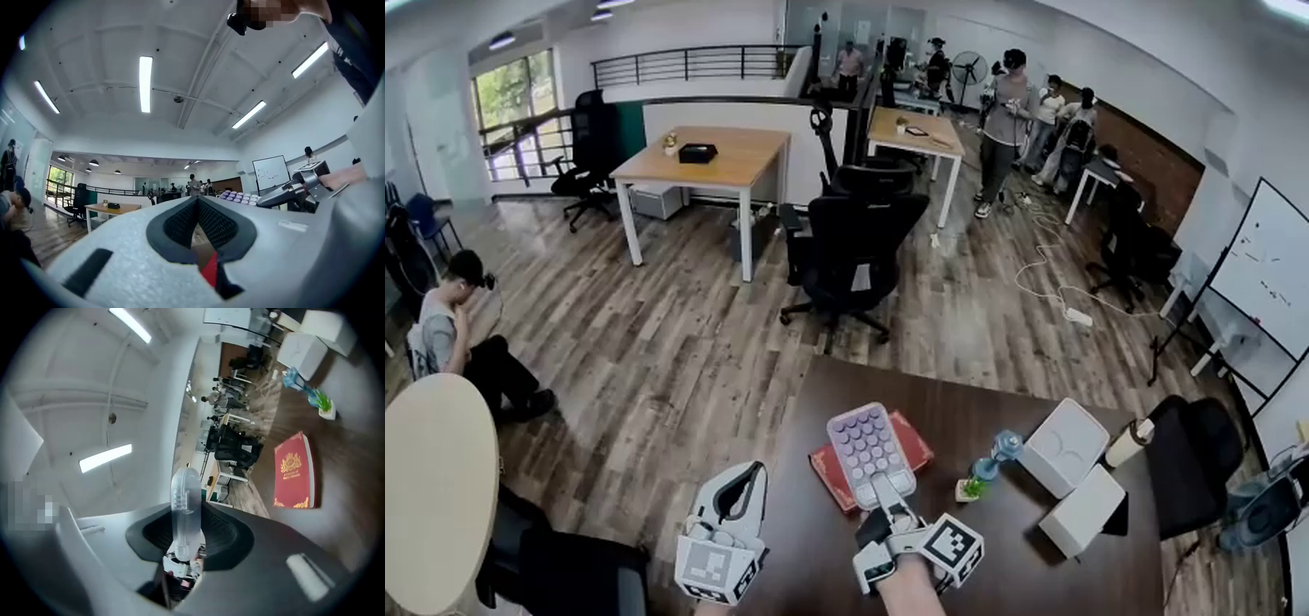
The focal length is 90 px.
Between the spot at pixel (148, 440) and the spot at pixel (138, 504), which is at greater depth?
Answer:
the spot at pixel (138, 504)
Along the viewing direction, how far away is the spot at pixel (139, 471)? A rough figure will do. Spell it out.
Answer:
three hundred sixty-two centimetres
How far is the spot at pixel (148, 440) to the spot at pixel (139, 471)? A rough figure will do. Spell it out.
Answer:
one hundred fifty-five centimetres
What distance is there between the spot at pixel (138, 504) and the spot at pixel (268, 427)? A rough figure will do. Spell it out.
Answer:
five hundred seventy-five centimetres
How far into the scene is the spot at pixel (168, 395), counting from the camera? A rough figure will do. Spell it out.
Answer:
two hundred forty centimetres
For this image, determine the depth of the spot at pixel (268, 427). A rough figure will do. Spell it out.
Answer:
one hundred forty-four centimetres
